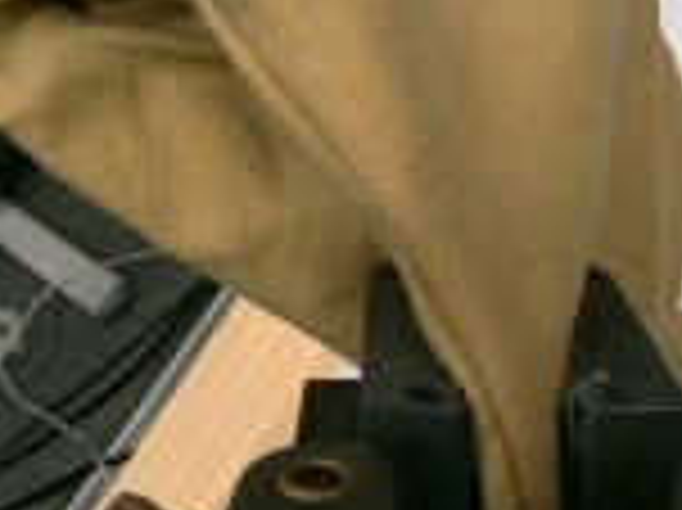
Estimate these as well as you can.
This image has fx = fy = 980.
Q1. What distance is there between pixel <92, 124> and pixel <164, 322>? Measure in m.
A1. I'd say 1.338 m.

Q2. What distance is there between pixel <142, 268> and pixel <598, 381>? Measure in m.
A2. I'd say 1.477 m.

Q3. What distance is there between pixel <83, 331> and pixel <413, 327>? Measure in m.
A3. I'd say 1.473 m.

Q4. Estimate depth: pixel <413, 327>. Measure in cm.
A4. Roughly 9.7 cm.

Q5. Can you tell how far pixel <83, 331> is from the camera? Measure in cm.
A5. 151.2 cm, roughly.

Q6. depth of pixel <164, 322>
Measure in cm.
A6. That's 144.4 cm.

